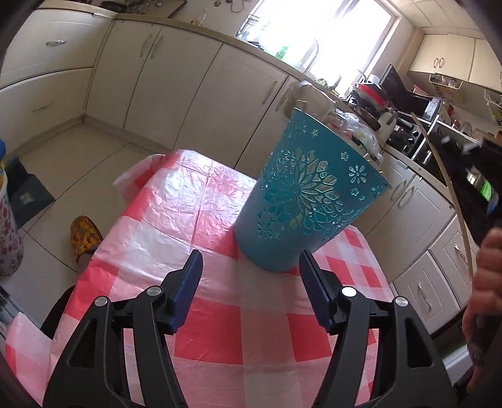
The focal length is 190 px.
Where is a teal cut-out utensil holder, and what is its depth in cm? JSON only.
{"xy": [307, 195], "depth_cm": 15.8}
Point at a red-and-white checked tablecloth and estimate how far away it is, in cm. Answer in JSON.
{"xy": [194, 201], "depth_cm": 24.0}
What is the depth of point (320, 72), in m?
1.252
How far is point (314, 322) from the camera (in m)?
0.182
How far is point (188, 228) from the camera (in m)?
0.201
